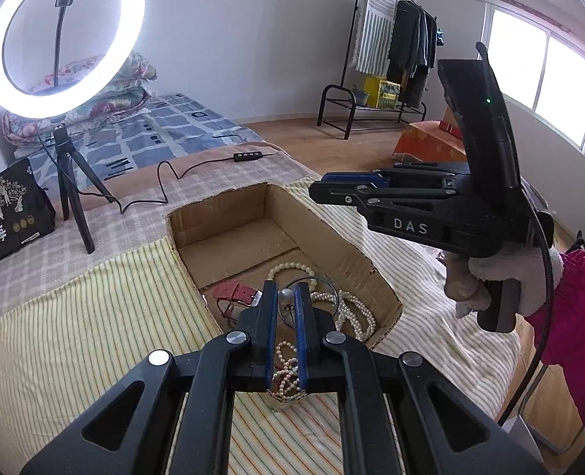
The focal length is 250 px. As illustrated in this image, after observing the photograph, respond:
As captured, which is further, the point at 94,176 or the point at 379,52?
the point at 379,52

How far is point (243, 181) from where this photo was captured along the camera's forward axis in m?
0.484

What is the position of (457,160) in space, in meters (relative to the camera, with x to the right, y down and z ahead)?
(1.028, -0.461, 1.241)

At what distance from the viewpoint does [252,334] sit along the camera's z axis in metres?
0.083

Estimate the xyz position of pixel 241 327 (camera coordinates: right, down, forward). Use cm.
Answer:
(-1.9, 3.4, 8.8)

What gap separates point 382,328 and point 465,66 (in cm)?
24.6

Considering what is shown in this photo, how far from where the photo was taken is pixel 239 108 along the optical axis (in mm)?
1629

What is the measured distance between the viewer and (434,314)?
0.294m

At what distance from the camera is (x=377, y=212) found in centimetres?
13.6

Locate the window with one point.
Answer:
(542, 80)

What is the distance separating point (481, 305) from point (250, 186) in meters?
0.314

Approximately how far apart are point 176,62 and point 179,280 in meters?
1.514

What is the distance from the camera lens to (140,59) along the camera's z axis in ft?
2.243

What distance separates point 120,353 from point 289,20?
207.2 cm

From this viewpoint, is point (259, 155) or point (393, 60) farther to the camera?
point (393, 60)

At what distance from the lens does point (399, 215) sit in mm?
124

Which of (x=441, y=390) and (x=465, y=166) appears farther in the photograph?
(x=465, y=166)

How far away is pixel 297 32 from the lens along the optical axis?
1.433 metres
